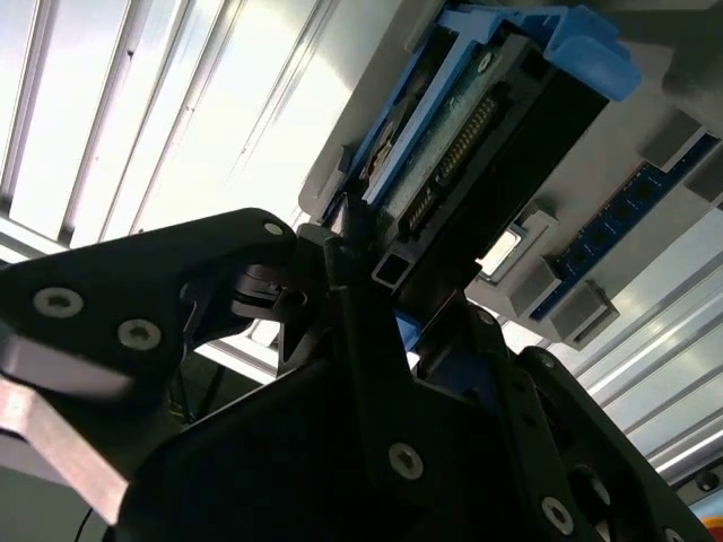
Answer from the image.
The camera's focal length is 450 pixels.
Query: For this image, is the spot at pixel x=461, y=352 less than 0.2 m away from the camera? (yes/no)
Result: Yes.
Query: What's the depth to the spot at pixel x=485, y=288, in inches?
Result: It's 11.1 in away.
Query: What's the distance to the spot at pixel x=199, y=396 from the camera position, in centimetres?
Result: About 129.3 cm.
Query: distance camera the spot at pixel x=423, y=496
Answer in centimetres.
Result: Somewhere near 6.0 cm.
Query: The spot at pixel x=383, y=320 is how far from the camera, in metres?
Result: Estimated at 0.093 m.
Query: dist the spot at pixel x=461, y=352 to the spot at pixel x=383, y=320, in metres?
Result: Around 0.030 m.
